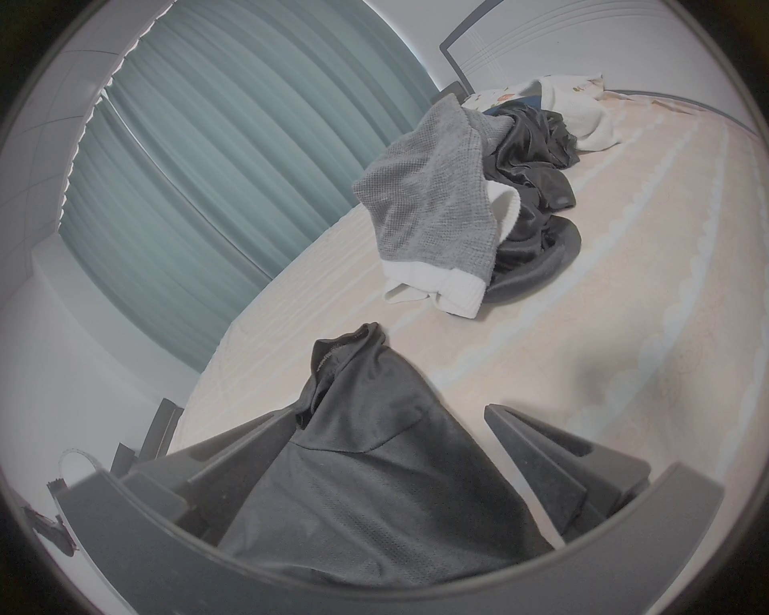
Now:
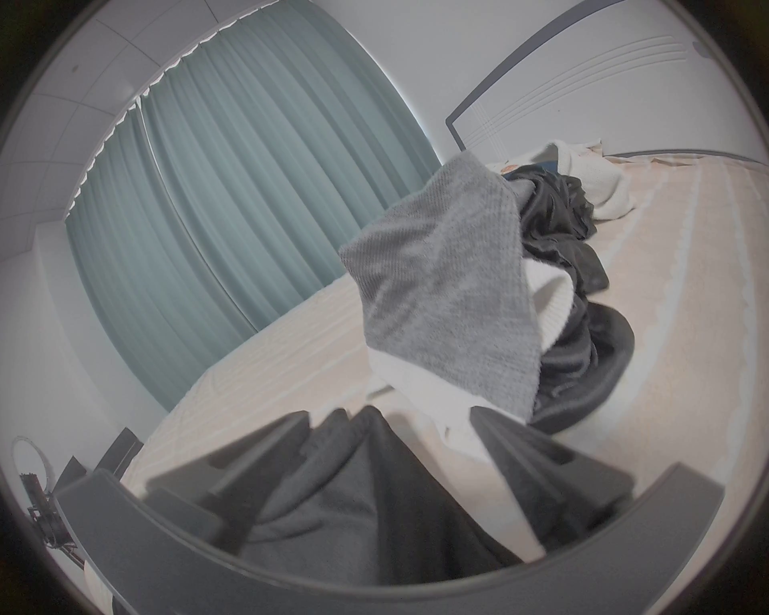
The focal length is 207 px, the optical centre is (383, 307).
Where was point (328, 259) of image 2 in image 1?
[331, 199]
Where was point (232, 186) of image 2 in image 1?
[223, 143]
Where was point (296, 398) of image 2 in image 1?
[326, 315]
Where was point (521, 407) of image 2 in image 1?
[482, 272]
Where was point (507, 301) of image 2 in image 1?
[474, 209]
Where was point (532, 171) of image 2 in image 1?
[516, 106]
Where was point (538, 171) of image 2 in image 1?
[521, 106]
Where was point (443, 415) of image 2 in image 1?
[437, 288]
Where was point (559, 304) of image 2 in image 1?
[512, 210]
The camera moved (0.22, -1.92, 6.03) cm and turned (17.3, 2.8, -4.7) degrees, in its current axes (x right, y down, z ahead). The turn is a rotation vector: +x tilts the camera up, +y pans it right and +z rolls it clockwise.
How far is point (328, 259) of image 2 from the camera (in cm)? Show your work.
In image 1: (331, 199)
Lens distortion: too large to triangulate
Depth by eye: about 130.1 cm
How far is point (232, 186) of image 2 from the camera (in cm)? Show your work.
In image 1: (223, 143)
Lens distortion: too large to triangulate
Depth by eye: about 104.2 cm
